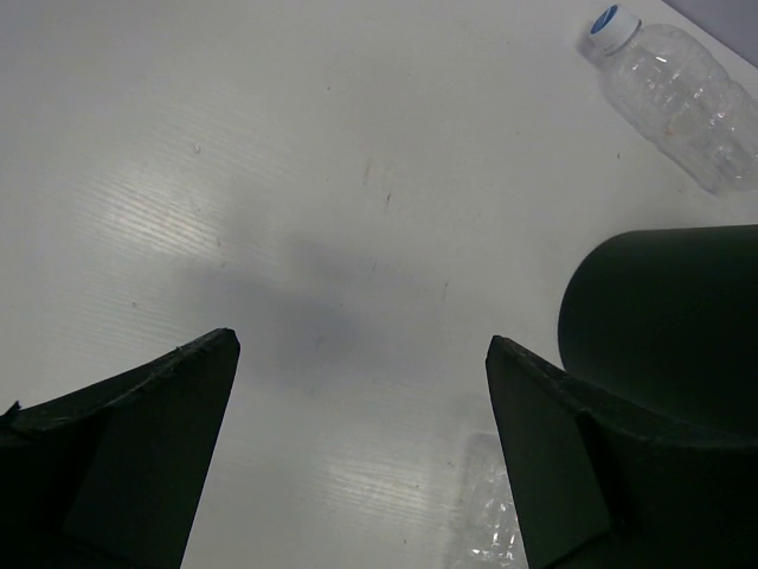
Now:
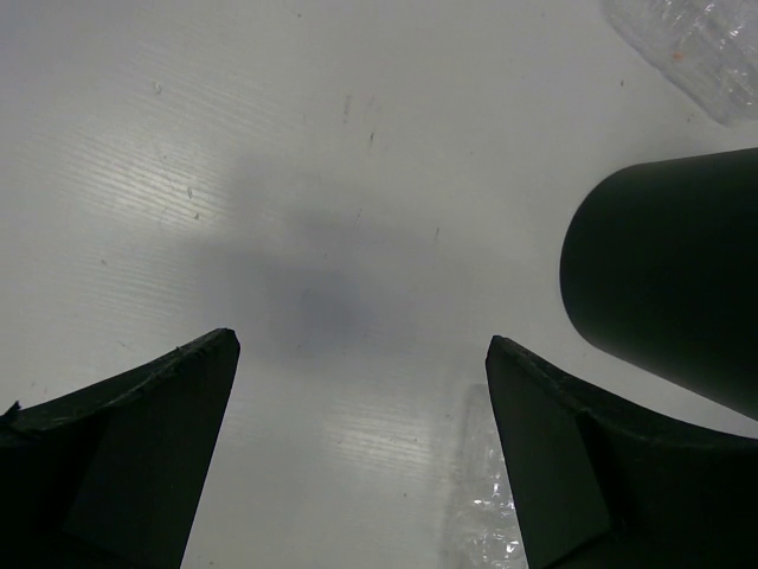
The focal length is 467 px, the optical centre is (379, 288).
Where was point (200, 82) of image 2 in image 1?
[235, 143]
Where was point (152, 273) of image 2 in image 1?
[177, 315]
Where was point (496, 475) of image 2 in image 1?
[495, 525]
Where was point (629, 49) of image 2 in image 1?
[626, 125]
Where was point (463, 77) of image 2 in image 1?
[474, 146]
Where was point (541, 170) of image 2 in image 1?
[544, 231]
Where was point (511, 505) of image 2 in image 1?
[509, 554]
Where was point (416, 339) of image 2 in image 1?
[421, 387]
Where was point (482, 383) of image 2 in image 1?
[483, 432]
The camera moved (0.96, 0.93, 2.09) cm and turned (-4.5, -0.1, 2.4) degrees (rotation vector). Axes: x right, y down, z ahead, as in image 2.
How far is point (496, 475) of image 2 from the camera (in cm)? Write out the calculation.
Match in image 1: (495, 525)
Lens distortion: small
Corrected for the turn = (495, 525) rotated by (4.5, 0.1, -2.4) degrees = (501, 476)
Parallax in x = 501 - 496 = 5 px, too small to triangulate
Estimated depth ≈ 41.4 cm
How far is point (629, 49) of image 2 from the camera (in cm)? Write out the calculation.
Match in image 1: (626, 125)
Lens distortion: small
Corrected for the turn = (626, 125) rotated by (4.5, 0.1, -2.4) degrees = (627, 72)
Parallax in y = 72 - 49 = 23 px
Pixels from centre = 72 - 288 = -216 px
Depth = (focal length × move down - pixels from centre × move ahead) / parallax = (467 × 0.93 - (-216) × 2.09) / 23 = (434.31 - (-451.44)) / 23 = 885.75 / 23 = 38.5 cm
